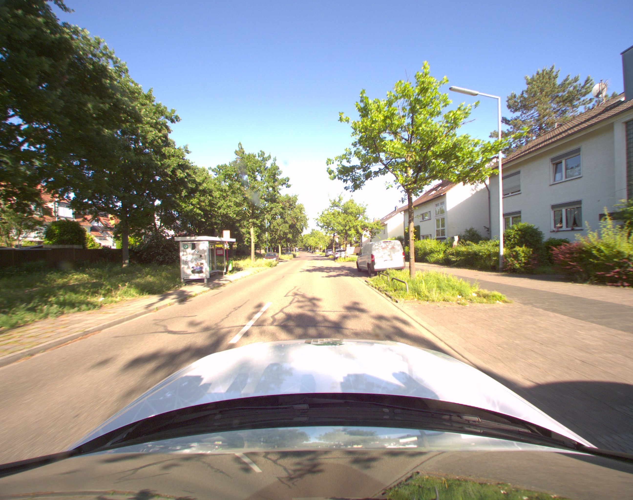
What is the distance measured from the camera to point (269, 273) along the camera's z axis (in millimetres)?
17709

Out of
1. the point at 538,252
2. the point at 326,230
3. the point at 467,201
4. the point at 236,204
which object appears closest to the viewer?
the point at 538,252

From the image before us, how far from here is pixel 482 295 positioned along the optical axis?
6.45m

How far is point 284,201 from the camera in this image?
24082mm

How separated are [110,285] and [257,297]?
5.34 meters

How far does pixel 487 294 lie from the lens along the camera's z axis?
6.32m

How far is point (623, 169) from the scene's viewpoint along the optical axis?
10.5 meters

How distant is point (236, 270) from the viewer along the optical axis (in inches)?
769

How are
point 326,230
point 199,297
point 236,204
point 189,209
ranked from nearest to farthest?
point 199,297, point 189,209, point 236,204, point 326,230

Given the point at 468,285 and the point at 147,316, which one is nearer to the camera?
the point at 147,316

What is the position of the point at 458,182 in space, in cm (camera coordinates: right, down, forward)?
(498, -235, 855)

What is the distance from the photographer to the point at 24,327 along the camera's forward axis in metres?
5.43

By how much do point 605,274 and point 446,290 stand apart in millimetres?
5237

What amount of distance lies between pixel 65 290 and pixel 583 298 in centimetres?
1504

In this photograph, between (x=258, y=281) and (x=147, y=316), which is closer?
(x=147, y=316)

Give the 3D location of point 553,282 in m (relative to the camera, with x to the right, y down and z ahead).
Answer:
(7.89, 1.14, 8.04)

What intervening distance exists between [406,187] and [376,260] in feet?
15.6

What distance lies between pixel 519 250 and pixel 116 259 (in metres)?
31.1

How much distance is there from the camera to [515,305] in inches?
217

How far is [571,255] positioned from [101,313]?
48.5 feet

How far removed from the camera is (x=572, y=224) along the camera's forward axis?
14911mm

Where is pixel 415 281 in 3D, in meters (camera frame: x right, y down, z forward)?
(3.15, 1.08, 7.94)

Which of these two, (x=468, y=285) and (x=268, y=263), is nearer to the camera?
(x=468, y=285)
